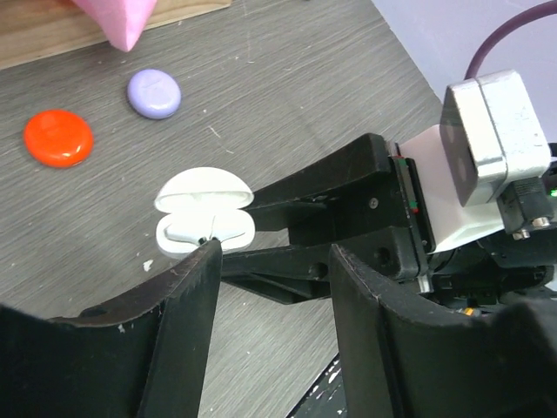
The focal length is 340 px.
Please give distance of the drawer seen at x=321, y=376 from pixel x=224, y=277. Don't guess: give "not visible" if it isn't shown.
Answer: not visible
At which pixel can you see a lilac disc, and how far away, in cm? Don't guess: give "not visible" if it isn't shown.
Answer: x=154, y=92, 32.1 cm
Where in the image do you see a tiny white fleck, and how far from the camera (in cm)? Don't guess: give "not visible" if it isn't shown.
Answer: x=148, y=264, 29.9 cm
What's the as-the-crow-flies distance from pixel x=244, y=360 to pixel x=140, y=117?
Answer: distance from pixel x=244, y=360 to pixel x=140, y=117 is roughly 25.1 cm
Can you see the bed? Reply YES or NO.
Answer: NO
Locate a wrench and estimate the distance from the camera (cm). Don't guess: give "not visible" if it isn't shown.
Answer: not visible
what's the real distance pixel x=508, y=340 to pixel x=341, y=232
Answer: The real-world distance between pixel x=508, y=340 and pixel x=341, y=232 is approximately 15.2 cm.
